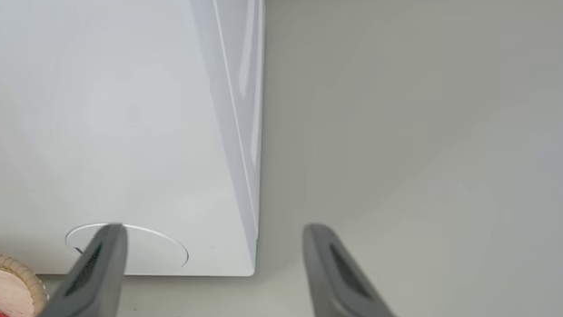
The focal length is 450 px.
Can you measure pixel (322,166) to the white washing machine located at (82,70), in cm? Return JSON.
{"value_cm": 37.3}

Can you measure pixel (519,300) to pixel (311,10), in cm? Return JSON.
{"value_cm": 52.4}

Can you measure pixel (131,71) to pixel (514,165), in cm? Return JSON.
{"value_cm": 46.7}

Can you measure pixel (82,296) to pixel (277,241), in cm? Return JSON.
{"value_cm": 42.7}

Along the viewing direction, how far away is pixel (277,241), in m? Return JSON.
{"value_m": 0.499}

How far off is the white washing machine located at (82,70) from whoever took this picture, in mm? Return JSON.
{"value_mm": 227}

